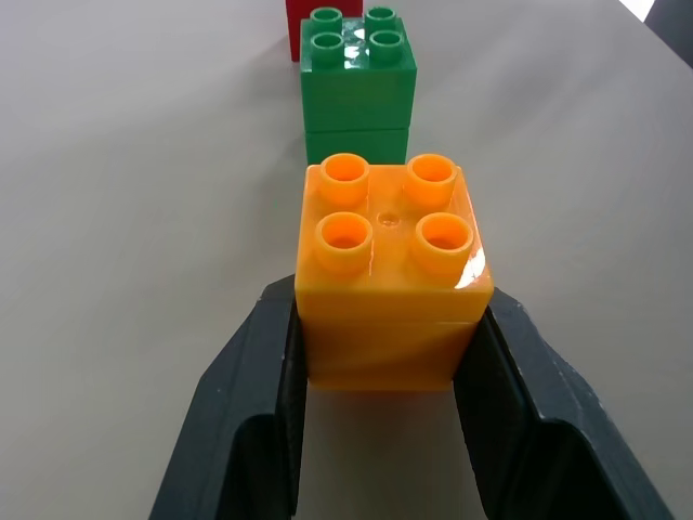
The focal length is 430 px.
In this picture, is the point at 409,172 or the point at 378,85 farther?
the point at 378,85

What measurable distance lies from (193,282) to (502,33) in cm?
18.1

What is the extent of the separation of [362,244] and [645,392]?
68 mm

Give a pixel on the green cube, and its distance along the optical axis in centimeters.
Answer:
(357, 92), 11.3 centimeters

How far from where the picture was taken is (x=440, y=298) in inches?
2.73

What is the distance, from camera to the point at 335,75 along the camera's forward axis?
0.360ft

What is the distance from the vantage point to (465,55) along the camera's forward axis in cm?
18.6

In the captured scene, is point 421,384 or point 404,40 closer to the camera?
point 421,384

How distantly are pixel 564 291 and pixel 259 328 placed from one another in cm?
7.3

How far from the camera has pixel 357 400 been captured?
81 millimetres

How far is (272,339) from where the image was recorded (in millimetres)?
68

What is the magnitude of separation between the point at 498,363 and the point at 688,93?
6.47 inches

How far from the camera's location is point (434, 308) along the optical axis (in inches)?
2.80

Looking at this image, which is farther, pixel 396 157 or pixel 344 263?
pixel 396 157

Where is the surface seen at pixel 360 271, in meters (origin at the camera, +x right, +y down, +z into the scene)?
(0.002, 0.002, 0.071)

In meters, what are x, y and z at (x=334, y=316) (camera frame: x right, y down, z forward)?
(-0.002, 0.009, 0.073)

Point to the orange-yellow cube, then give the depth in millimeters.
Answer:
[389, 271], 71 millimeters

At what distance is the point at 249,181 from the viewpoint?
0.468 feet

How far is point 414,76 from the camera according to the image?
0.360 feet
